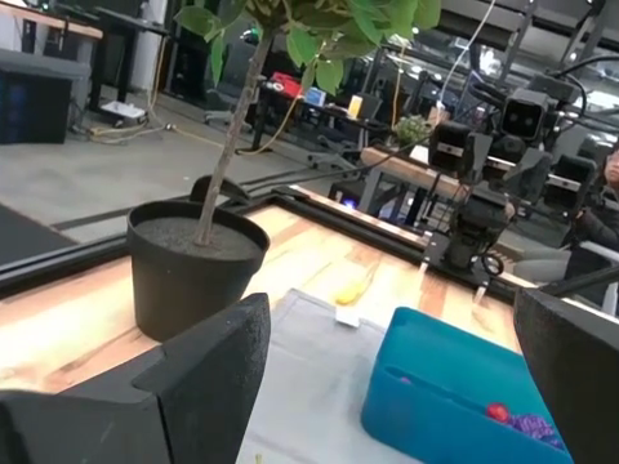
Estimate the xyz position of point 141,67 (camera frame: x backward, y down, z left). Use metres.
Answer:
(-4.012, -1.513, 1.534)

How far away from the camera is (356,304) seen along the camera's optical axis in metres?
0.548

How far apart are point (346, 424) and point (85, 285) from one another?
11.04 inches

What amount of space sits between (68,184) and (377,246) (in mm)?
2428

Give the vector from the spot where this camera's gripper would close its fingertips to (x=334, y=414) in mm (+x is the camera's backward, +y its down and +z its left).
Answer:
(-245, 135, 0)

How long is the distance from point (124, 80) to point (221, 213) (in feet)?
13.342

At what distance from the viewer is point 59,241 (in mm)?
2035

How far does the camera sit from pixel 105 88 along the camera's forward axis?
3.973 meters

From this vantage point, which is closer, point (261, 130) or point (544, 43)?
point (544, 43)

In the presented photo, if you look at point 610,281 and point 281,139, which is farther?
point 281,139

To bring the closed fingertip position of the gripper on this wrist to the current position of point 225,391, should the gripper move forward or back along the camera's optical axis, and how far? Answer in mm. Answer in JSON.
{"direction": "back", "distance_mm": 27}

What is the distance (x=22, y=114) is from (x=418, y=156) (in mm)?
2572

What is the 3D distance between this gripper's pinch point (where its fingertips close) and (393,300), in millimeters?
497

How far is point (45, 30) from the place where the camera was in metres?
3.218

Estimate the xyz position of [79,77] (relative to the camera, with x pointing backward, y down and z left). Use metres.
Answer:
(-3.180, -1.110, 1.645)

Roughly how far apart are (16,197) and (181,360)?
2.666 metres

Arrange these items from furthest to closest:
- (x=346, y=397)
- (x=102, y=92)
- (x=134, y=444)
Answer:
(x=102, y=92), (x=346, y=397), (x=134, y=444)

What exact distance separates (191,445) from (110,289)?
0.403 m

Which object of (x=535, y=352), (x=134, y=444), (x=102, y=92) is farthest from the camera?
(x=102, y=92)

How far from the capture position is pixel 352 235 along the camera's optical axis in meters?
0.793

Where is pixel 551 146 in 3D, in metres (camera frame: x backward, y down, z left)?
(-0.501, -0.109, -0.308)

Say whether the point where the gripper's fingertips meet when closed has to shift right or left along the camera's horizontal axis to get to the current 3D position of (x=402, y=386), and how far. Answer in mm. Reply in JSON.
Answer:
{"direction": "right", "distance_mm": 50}

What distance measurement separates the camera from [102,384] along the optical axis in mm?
64

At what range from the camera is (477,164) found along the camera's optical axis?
0.480 meters

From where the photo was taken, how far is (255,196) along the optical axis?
2.545ft

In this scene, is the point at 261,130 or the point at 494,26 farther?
the point at 261,130

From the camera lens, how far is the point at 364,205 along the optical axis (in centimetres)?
211.5
